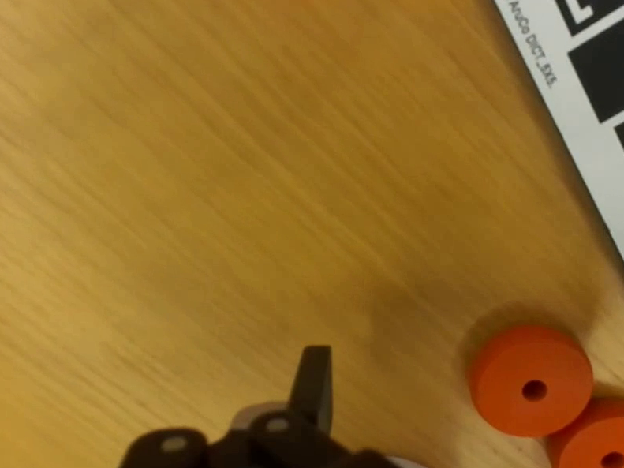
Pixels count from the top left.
Q: the orange disc at 529,373 how wide
A: Something like 3.6 centimeters.
Q: Estimate depth: the orange disc at 529,373.
A: It's about 17.2 centimeters away.
